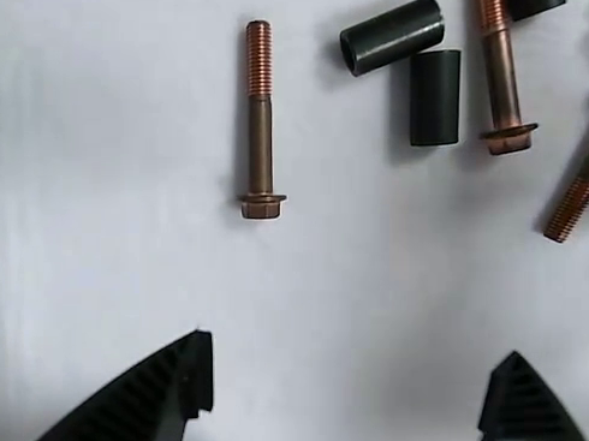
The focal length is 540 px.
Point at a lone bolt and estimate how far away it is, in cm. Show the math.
Location: (261, 117)
Opposite edges: (263, 21), (263, 219)
Size in the image = 219 - 21 = 198 px
Physical size ≈ 7.5 cm
Distance from the camera = focal length * physical size / size in the image = 540 * 7.5 / 198 = 20.5 cm
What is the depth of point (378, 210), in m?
0.227
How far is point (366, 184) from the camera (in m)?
0.224
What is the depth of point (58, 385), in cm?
24.5
